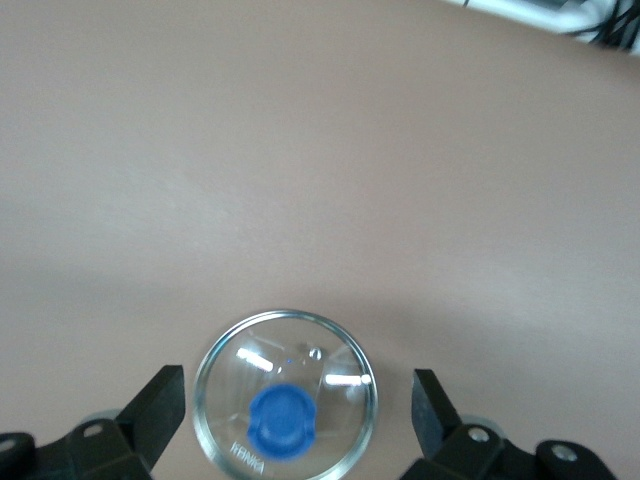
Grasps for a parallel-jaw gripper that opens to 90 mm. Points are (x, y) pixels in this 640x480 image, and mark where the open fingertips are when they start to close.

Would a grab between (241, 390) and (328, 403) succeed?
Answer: Yes

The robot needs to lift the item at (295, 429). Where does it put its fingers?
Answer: [[239, 403], [326, 416]]

